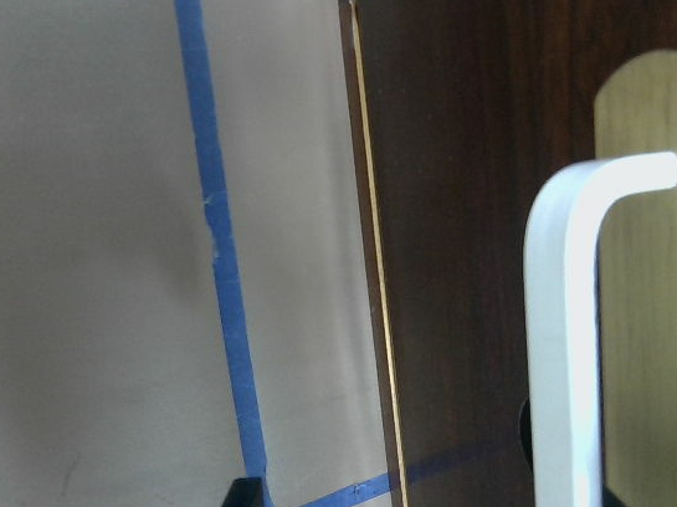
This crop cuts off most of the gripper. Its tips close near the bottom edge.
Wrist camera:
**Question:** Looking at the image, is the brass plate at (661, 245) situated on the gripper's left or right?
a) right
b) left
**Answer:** a

